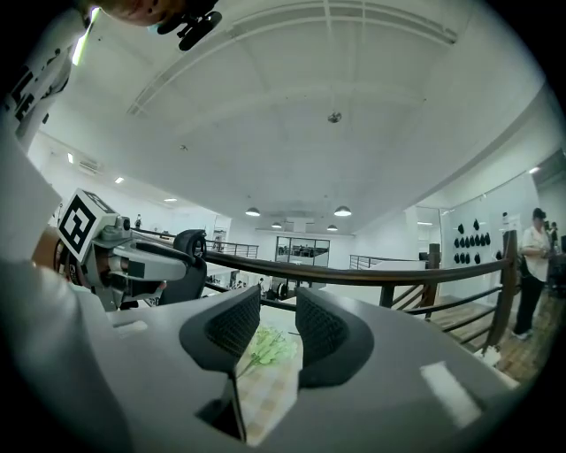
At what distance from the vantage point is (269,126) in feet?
7.963

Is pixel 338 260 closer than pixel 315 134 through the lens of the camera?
No

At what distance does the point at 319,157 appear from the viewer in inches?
121.47

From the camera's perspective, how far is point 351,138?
2.398 m

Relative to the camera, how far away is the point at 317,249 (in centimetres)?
634.1

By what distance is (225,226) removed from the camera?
5.991 meters

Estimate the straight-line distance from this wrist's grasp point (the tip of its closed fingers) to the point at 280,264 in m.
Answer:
0.627

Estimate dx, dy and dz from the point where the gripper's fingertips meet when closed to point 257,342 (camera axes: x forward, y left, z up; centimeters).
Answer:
(21.8, 6.5, -31.7)

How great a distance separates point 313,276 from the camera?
2.068ft

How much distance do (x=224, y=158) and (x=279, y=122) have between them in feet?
6.136

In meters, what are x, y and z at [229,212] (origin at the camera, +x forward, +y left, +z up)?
(5.941, 2.397, 0.433)

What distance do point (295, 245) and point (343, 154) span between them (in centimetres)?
473.7

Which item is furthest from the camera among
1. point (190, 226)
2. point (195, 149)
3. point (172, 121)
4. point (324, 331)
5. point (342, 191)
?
point (190, 226)

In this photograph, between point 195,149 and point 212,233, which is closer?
point 195,149

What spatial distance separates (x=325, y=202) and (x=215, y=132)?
426.6 cm

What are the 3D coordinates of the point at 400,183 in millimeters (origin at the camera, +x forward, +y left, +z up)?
(2329, -2635, 855)

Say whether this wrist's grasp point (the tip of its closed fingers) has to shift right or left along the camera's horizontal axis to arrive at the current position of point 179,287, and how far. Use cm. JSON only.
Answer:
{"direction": "left", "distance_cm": 43.1}

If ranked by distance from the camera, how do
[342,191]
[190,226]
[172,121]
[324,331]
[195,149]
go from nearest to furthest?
[324,331]
[172,121]
[195,149]
[342,191]
[190,226]

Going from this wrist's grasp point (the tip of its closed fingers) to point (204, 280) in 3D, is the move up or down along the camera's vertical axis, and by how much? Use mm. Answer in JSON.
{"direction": "down", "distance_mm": 166}

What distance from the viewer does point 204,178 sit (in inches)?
162.33

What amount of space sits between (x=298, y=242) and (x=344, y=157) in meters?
4.585

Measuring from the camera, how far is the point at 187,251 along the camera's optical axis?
0.498 m

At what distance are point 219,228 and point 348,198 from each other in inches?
220.22

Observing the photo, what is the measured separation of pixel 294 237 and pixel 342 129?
17.189 feet

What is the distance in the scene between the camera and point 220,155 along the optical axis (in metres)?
3.228

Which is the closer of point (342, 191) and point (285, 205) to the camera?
point (342, 191)

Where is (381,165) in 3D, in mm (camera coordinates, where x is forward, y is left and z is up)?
(2839, -2601, 1484)
